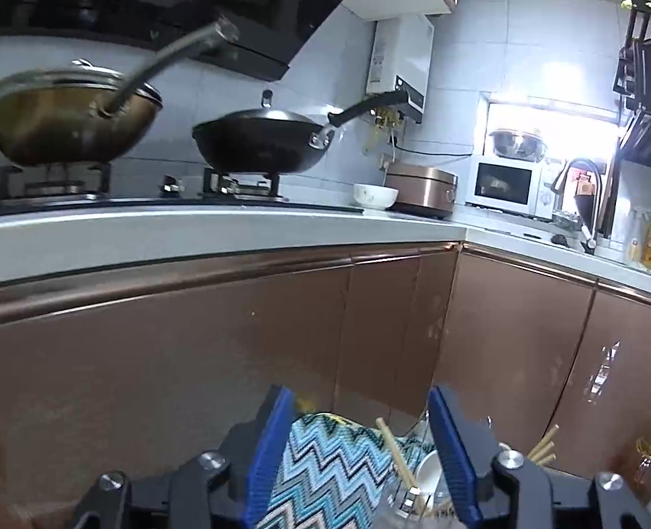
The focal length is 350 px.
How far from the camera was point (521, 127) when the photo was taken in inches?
54.16

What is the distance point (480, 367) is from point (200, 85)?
3.967 feet

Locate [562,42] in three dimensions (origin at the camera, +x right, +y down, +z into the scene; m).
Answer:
(1.082, -1.118, 1.156)

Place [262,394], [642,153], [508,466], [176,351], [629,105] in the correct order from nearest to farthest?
[508,466], [176,351], [262,394], [629,105], [642,153]

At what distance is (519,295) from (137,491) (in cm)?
108.1

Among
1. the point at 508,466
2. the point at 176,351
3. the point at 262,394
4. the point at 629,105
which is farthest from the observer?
the point at 629,105

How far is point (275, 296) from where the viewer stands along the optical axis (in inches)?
18.00

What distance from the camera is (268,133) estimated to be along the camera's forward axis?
25.29 inches

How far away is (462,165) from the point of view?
1.544 m

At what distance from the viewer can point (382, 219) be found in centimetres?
62.0

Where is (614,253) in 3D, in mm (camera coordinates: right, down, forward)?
(1217, -84, 1130)

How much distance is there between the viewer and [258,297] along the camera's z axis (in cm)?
43.4

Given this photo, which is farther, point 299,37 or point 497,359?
point 497,359

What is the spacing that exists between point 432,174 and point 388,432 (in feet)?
4.106

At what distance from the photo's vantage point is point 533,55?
1268mm

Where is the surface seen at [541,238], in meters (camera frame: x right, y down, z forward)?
(0.932, -0.135, 1.332)

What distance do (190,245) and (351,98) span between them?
124.2 cm

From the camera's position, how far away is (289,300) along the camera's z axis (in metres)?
0.482

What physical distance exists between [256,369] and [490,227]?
137.5 centimetres

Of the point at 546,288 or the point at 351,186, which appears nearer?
the point at 546,288

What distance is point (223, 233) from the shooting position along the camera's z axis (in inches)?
14.41

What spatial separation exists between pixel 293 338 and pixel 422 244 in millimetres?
439

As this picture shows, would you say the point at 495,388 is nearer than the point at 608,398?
No
